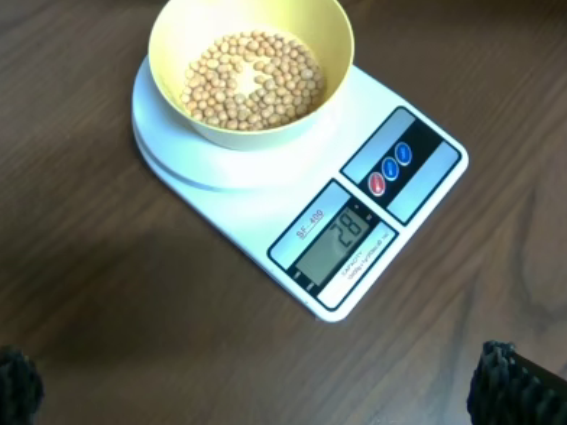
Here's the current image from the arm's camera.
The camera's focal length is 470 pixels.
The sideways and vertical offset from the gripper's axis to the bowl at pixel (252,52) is 0.4 centimetres to the left and 3.0 centimetres up.
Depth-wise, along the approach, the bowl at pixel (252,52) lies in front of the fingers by 25.4 centimetres.
